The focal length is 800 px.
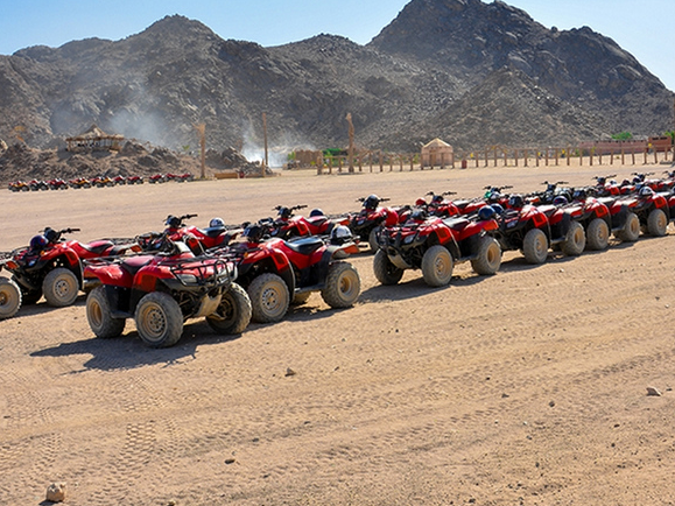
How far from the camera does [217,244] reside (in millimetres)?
13581

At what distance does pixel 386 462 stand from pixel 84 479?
208 cm

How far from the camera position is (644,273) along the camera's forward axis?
1269cm

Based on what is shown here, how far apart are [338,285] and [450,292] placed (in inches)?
77.7

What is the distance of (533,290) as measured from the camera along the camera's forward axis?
1168 centimetres

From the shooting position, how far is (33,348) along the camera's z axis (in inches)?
371

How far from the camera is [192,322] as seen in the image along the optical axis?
10.4 m

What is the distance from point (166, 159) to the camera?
76033 millimetres

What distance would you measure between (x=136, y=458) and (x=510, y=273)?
350 inches

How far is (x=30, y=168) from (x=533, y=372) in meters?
73.5

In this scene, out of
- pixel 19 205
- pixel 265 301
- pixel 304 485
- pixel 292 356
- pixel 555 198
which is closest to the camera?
pixel 304 485

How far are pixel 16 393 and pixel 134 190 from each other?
42.4 meters

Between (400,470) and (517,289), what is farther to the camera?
(517,289)

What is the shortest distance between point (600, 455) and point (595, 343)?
121 inches

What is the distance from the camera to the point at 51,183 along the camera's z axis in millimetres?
58878

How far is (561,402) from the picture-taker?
6.61 m

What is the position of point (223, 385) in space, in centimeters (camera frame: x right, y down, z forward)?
(-107, 124, 745)

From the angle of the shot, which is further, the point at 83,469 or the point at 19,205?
the point at 19,205

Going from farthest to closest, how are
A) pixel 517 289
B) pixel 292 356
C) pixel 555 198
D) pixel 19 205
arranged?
pixel 19 205 → pixel 555 198 → pixel 517 289 → pixel 292 356

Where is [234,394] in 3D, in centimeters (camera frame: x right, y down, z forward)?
(-92, 127, 716)

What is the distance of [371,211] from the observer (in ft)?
54.1

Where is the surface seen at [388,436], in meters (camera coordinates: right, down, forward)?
(0.38, 1.37, 5.99)

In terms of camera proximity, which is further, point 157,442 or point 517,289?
point 517,289
